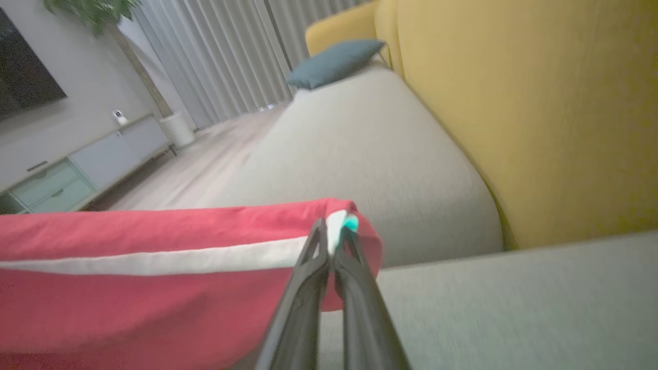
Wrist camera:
Question: Camera-to-spot at pixel (334, 90) range in cm? Roughly is fine.
Answer: approximately 108 centimetres

Question: Which of the spot at pixel (84, 39) and the spot at pixel (423, 325) is at the front, depth-wise?
Answer: the spot at pixel (423, 325)

Question: how far the spot at pixel (84, 39) from the spot at pixel (379, 107)
Answer in cm. Roughly is fine.
Answer: approximately 322 centimetres

Question: please estimate depth for the spot at pixel (379, 107)
Answer in cm. Roughly is fine.
Answer: approximately 71 centimetres

Question: How far away from the viewer does the spot at pixel (135, 82) sit in cm? Roughly is fine.
Answer: approximately 276 centimetres

Question: Please identify which of the spot at pixel (71, 137) and the spot at pixel (566, 274) is nearest the camera.
Answer: the spot at pixel (566, 274)

Question: distance from the spot at pixel (566, 274) to the spot at pixel (135, 82) in cm? Roughly is fine.
Answer: approximately 377 centimetres

